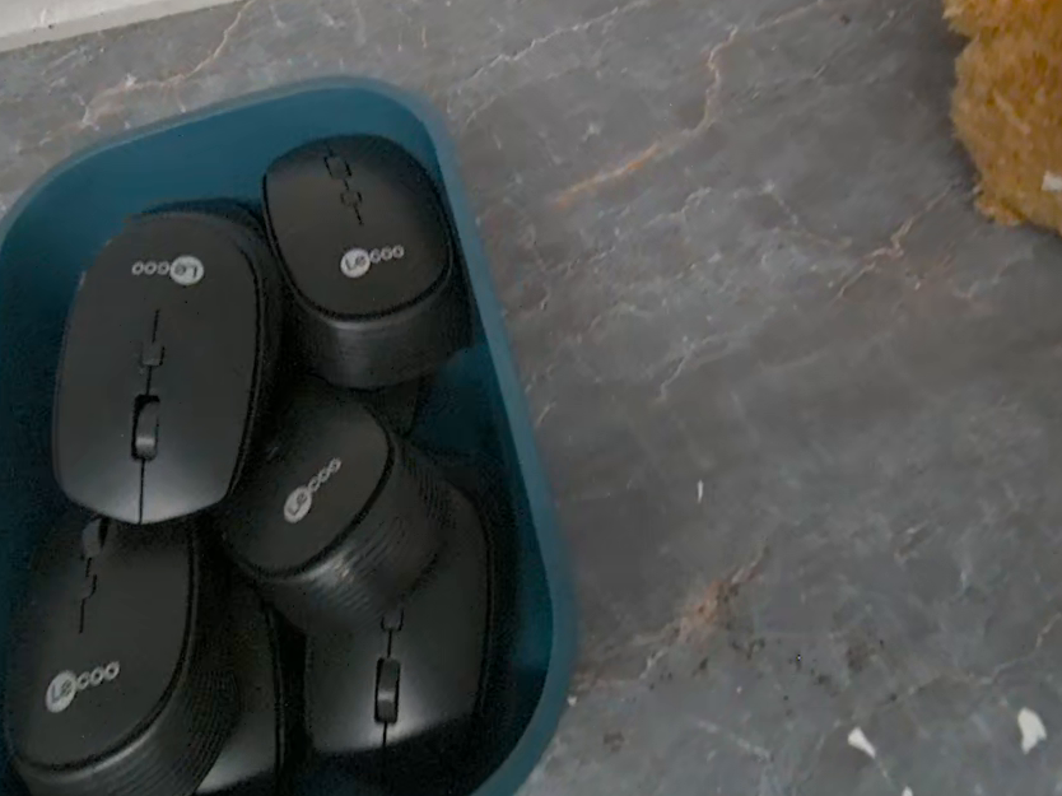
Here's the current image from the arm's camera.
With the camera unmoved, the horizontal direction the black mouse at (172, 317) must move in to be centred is right.
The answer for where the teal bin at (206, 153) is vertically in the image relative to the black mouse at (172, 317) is up.
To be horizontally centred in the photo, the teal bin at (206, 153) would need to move right.
